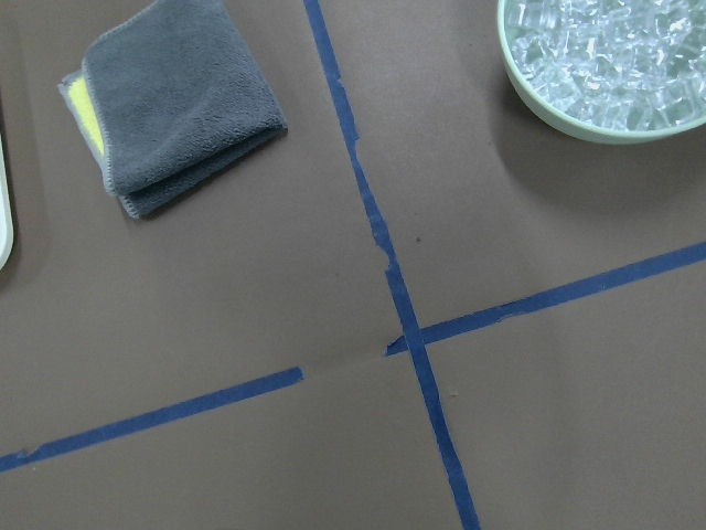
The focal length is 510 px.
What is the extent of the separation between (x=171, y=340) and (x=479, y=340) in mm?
195

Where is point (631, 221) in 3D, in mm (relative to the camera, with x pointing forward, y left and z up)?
(299, -162, 25)

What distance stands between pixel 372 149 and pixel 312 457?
0.640 ft

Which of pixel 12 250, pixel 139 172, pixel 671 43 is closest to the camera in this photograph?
pixel 671 43

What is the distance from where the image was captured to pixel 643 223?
0.976 ft

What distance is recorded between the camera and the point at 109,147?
0.337m

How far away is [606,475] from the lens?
28.3cm

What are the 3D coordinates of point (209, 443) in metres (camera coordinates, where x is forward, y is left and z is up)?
(0.320, 0.091, -0.113)

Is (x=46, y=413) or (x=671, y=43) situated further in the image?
(x=46, y=413)

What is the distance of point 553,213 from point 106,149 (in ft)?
0.945

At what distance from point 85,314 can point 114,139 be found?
0.389 ft

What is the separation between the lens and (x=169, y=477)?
0.321 meters

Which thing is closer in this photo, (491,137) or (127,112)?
(491,137)

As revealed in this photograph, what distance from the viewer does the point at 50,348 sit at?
0.344 m

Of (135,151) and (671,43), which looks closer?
(671,43)

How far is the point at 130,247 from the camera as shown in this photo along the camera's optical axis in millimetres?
345

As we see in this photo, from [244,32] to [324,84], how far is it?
71 millimetres

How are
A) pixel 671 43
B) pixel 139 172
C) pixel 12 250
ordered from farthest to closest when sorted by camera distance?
pixel 12 250
pixel 139 172
pixel 671 43

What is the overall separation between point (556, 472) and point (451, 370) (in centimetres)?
8.0

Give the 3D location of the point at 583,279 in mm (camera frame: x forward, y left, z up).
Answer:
(298, -134, -10)

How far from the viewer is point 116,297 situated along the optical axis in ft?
1.121

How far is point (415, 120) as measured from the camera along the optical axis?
326mm

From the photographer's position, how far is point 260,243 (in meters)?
0.331
